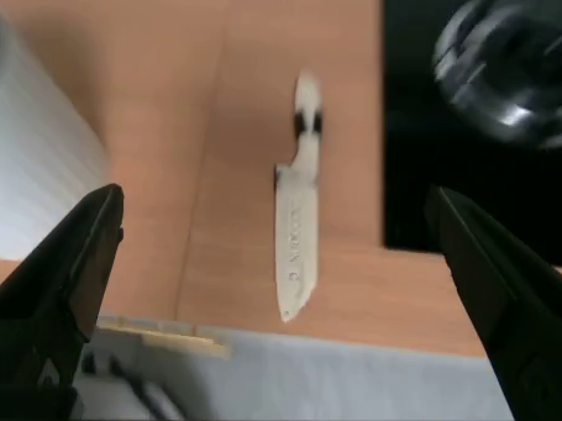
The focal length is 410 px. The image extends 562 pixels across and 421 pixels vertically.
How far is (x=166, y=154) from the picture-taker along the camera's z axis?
454mm

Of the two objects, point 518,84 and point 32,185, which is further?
point 518,84

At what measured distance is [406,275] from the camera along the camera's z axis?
0.426 m

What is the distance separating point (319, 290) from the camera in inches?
16.23

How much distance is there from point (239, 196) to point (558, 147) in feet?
1.255

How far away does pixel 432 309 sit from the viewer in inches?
16.44

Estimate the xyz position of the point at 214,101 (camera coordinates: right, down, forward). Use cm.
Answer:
(-8.3, -13.3, 48.6)

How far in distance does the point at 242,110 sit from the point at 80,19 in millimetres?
268

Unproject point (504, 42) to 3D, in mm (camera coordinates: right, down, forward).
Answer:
(280, -212, 523)

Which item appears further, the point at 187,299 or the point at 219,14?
the point at 219,14

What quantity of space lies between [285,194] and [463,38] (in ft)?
1.074

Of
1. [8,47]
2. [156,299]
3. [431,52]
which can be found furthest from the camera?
[431,52]

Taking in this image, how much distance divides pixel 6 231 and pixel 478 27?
595 mm

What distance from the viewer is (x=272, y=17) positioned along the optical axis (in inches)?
21.35

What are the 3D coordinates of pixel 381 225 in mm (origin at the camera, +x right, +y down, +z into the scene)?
(107, 16, 444)

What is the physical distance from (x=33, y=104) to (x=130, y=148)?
17.7 cm

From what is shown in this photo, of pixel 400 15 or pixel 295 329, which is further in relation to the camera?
pixel 400 15

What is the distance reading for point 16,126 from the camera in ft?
0.860

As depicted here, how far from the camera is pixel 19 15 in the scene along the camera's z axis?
518 millimetres

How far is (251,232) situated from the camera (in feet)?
1.405

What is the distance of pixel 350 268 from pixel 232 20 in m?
0.363

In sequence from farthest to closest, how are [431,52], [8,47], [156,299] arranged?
[431,52]
[156,299]
[8,47]

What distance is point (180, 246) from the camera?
16.40 inches
